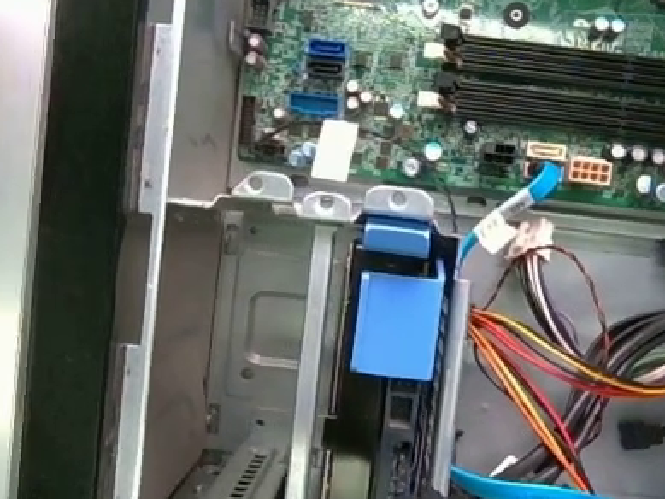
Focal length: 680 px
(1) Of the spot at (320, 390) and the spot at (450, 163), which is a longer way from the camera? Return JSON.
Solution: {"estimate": "spot at (450, 163)"}
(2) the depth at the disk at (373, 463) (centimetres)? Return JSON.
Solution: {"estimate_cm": 18}
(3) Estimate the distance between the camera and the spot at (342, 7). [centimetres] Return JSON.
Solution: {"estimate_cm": 31}
